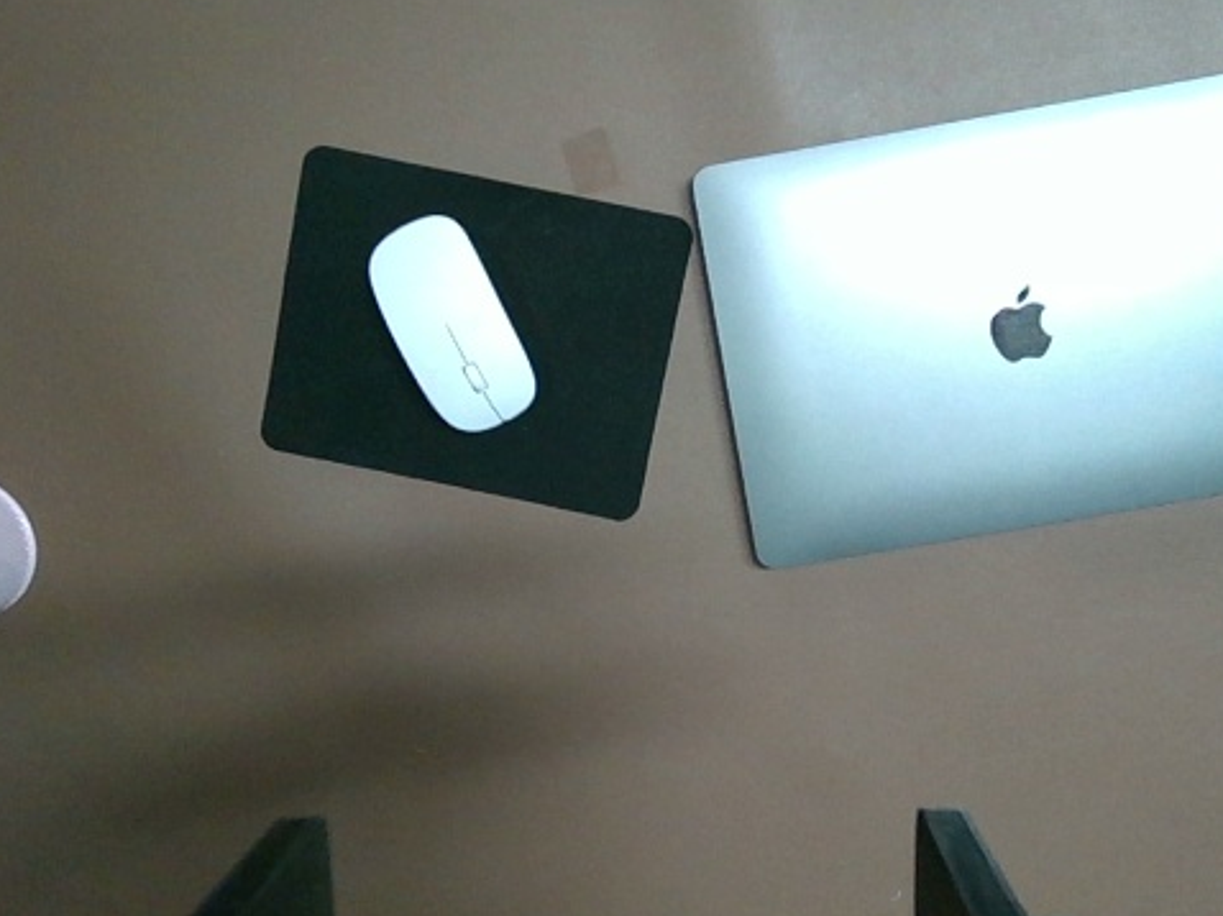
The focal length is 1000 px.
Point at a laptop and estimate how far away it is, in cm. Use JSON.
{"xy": [1032, 315], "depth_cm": 50.8}
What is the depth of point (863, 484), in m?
0.52
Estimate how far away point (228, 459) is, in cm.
53.6
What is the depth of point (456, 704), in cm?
55.0
